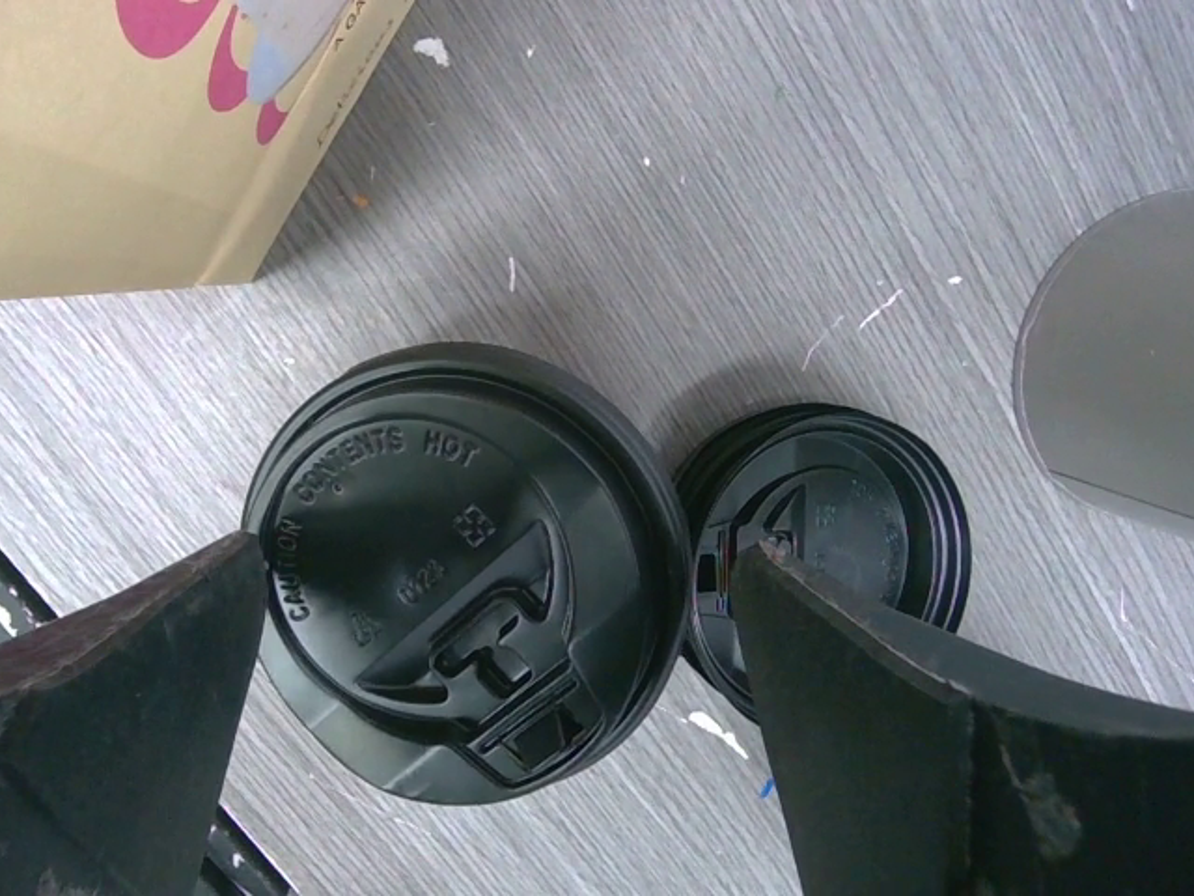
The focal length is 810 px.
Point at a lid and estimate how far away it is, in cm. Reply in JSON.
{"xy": [465, 512], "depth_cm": 14.5}
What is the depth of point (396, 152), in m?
0.23
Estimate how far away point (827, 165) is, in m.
0.24
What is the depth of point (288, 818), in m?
0.27
